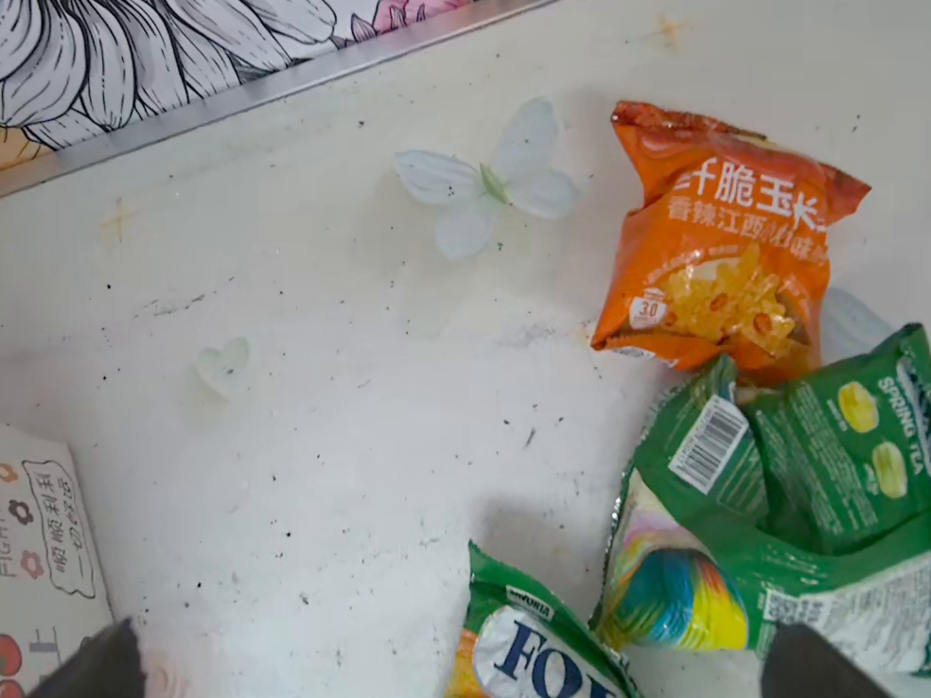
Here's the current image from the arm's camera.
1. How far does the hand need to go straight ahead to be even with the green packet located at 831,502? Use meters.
Close to 0.109 meters.
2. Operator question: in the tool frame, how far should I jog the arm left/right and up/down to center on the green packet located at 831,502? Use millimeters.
It's 137 millimeters right and 75 millimeters down.
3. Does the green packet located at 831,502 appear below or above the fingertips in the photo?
In the photo, the green packet located at 831,502 is above the fingertips.
